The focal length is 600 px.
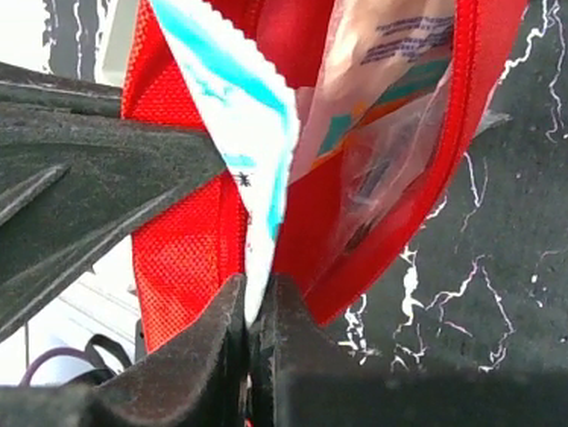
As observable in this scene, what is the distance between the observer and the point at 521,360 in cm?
31.0

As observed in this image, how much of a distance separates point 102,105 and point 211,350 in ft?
0.24

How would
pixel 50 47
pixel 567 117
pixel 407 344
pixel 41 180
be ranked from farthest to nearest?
pixel 50 47
pixel 407 344
pixel 567 117
pixel 41 180

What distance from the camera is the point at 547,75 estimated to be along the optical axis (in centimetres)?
28.2

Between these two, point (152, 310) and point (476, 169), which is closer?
point (152, 310)

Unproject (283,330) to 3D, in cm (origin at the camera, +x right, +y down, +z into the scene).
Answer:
(0.0, 2.0, 10.1)

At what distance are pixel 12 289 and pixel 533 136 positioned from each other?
0.800 ft

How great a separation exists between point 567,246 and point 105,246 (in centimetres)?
23.0

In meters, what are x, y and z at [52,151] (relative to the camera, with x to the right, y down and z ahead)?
(-0.050, -0.013, 0.129)

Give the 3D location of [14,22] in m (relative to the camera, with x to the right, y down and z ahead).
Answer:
(-0.253, -0.180, 0.560)

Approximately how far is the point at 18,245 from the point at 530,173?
9.49 inches

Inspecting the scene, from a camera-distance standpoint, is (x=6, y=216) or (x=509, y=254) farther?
(x=509, y=254)

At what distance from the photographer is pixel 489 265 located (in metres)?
0.31

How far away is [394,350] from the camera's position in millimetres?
360

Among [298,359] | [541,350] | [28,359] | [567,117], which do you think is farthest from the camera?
[28,359]

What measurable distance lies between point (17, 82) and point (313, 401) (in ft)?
0.39

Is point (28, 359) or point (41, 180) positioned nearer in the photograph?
point (41, 180)

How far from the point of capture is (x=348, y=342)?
1.253 feet

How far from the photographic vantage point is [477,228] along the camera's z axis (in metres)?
0.32

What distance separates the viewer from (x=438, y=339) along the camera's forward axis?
0.34 metres

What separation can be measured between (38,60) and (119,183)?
49.7 centimetres

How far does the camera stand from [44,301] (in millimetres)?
147

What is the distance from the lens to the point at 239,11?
0.13 meters
